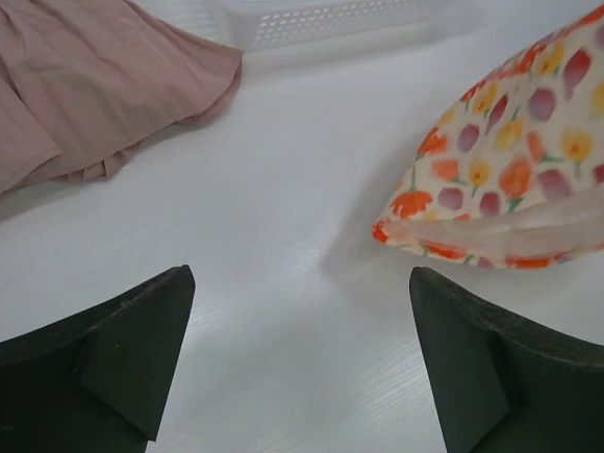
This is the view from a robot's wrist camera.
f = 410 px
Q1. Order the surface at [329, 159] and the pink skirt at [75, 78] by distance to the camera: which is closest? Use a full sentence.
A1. Between the surface at [329, 159] and the pink skirt at [75, 78], the lens is nearest to the pink skirt at [75, 78].

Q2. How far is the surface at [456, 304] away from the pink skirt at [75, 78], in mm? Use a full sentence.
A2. The distance from the surface at [456, 304] to the pink skirt at [75, 78] is 339 mm.

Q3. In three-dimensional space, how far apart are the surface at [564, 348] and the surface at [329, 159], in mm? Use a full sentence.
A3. A string stretched from the surface at [564, 348] to the surface at [329, 159] would measure 380 mm.

